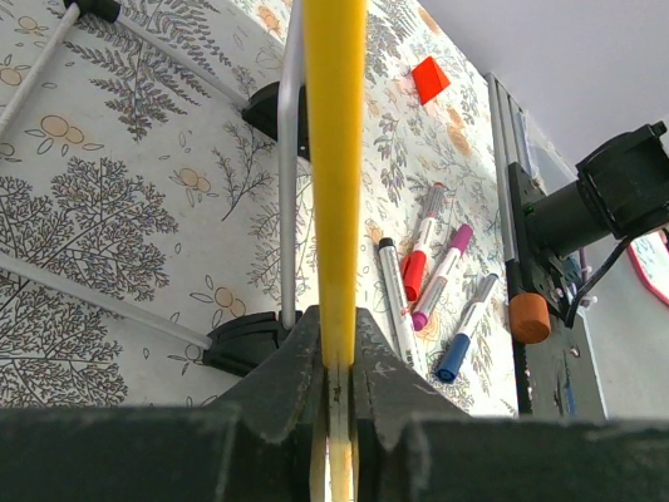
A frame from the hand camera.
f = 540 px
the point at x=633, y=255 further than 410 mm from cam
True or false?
true
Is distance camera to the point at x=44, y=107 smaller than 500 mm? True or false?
true
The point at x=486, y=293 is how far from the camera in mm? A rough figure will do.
approx. 404 mm
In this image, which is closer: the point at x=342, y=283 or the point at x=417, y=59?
the point at x=342, y=283
